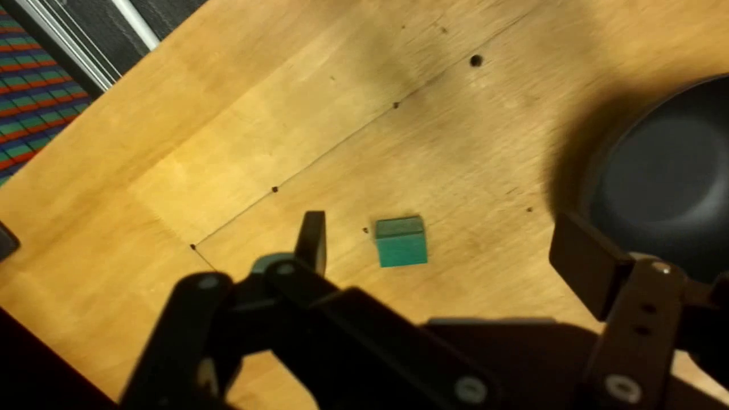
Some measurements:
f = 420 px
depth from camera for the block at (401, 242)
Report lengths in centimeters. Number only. 36.3
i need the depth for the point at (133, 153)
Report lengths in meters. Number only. 0.375
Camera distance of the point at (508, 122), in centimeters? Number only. 33.8
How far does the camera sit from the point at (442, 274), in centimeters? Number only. 39.2
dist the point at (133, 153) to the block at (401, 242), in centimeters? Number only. 25.2
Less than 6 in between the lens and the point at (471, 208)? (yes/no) no
